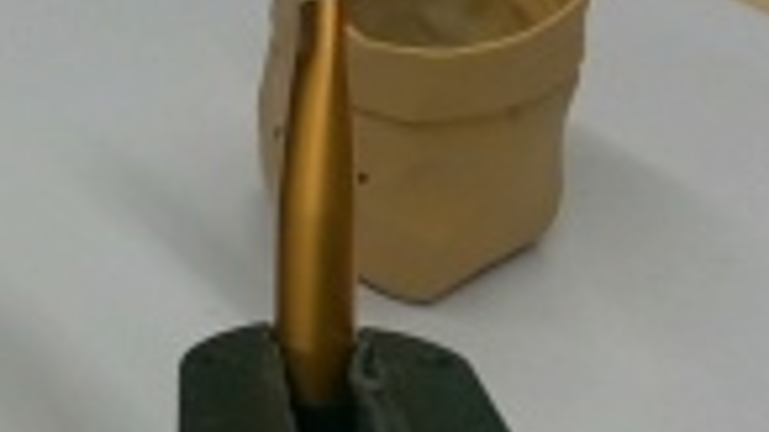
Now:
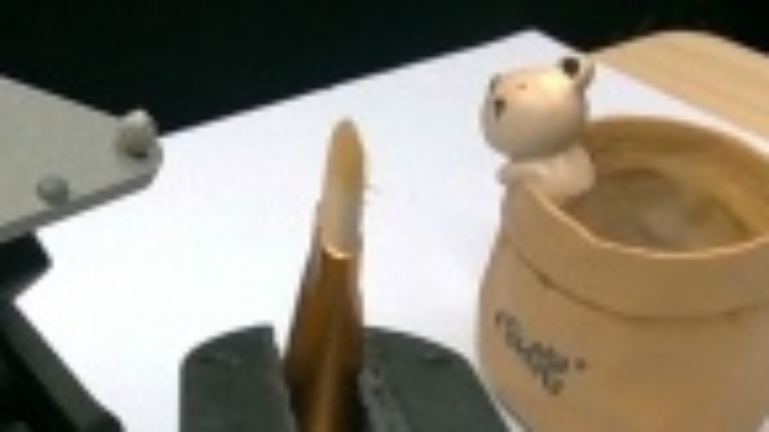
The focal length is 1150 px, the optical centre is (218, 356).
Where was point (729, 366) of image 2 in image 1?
[514, 166]
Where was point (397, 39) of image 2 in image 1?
out of view
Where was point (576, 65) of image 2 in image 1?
out of view
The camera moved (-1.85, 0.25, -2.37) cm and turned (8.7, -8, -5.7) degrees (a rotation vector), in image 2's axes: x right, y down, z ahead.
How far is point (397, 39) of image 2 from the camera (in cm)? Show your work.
In image 1: out of view, so can't triangulate
Depth by eye: about 112.9 cm
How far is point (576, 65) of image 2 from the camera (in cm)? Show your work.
In image 1: out of view, so can't triangulate
Depth by eye: about 29.0 cm
